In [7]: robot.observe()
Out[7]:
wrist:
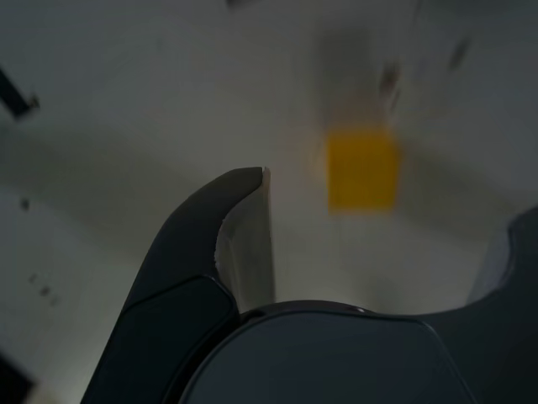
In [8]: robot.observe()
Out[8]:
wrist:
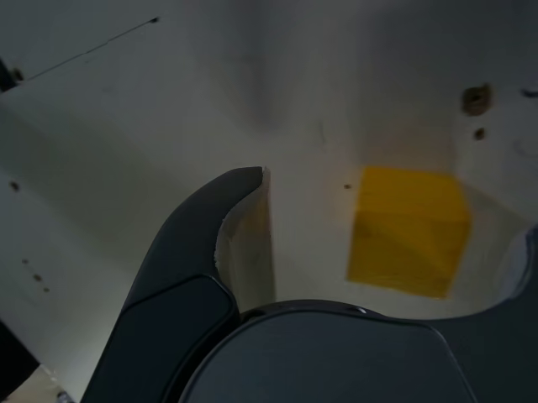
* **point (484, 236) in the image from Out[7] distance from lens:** 9.9 inches
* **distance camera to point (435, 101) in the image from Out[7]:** 8.1 inches
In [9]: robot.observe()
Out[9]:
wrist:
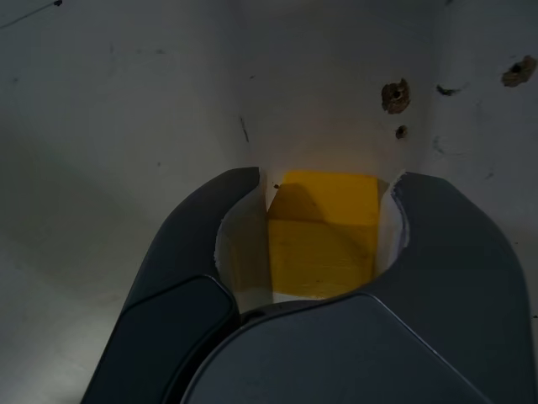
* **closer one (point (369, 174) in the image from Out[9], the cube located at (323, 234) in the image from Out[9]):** The cube located at (323, 234) in the image from Out[9]
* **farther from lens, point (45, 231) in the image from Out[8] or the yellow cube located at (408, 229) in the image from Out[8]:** Point (45, 231) in the image from Out[8]
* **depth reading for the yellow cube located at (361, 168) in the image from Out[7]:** 7.7 inches
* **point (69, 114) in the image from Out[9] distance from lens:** 6.6 inches
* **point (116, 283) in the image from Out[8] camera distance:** 11.2 inches
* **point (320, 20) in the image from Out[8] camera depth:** 5.2 inches
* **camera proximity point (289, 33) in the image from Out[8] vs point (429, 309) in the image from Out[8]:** Point (289, 33) in the image from Out[8]
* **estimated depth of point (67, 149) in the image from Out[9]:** 7.1 inches
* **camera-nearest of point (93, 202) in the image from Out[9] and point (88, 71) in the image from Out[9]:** Point (88, 71) in the image from Out[9]
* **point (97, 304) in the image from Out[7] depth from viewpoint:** 14.1 inches
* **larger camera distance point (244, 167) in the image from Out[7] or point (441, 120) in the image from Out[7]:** Point (244, 167) in the image from Out[7]
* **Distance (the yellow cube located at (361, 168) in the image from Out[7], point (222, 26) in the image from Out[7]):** 4.8 inches
